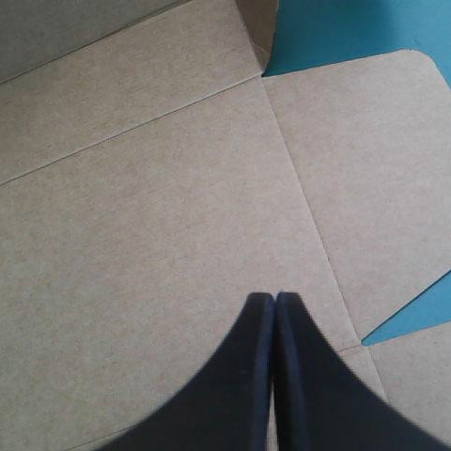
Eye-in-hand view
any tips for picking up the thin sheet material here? Grip it by a free flap edge and lift gently so it doesn't bend or tear along the creases.
Along the approach direction, how far is the flat board seen at (x=157, y=188) past the fingertips? (in inches) Format: JSON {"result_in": 7.0}
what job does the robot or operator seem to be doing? It looks like handling or folding a flattened cardboard box, though the exact step isn't clear from one frame.
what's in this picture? A close view of an opened-out piece of brown cardboard with fold lines and flaps on a blue-teal surface, with dark gripper fingers at the bottom.
